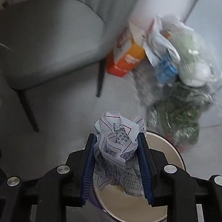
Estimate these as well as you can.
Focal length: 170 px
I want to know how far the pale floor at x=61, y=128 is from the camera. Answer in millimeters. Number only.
804

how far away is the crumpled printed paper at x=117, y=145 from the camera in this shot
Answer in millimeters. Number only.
117

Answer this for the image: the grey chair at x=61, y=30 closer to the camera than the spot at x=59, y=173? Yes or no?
No

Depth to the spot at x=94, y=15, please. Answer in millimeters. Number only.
572

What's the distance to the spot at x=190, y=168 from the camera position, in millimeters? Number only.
874

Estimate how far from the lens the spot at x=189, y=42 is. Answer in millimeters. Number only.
634

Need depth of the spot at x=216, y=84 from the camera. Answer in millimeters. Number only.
683

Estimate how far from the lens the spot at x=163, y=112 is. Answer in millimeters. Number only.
795

